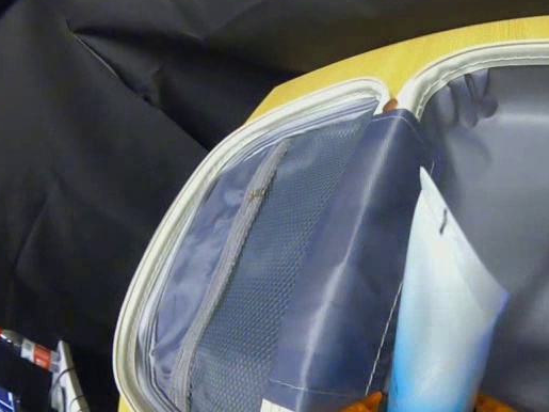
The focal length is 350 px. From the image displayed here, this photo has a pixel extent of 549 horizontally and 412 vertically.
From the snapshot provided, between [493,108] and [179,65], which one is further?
[179,65]

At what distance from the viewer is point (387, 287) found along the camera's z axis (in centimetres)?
12.3

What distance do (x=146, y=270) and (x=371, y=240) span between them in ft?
0.705

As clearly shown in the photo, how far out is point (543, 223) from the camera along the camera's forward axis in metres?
0.130

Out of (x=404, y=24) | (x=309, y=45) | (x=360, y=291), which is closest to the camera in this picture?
(x=360, y=291)

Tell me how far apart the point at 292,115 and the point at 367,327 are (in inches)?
7.73

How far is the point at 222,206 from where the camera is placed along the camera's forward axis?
0.900 ft

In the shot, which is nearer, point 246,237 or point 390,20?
point 246,237

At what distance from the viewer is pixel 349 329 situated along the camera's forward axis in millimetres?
109

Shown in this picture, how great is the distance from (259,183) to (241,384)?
15.7 centimetres

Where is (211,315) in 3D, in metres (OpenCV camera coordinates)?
(-0.046, 0.075, 0.210)

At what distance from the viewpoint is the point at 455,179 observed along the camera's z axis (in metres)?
0.171

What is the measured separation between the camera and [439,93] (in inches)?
6.73

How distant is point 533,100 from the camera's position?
0.155 metres

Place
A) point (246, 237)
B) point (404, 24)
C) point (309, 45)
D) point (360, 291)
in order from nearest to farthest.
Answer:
point (360, 291) → point (246, 237) → point (404, 24) → point (309, 45)

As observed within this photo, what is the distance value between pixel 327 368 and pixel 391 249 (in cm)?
5.9

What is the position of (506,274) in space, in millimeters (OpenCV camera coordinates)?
(109, 37, 130)

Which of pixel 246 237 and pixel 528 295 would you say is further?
pixel 246 237

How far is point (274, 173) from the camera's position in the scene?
25.1 cm

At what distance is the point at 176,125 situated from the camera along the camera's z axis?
0.689 meters

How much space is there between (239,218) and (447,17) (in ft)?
1.210

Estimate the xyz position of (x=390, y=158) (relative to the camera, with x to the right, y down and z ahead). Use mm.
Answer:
(49, -24, 141)

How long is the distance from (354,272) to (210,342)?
5.01 inches
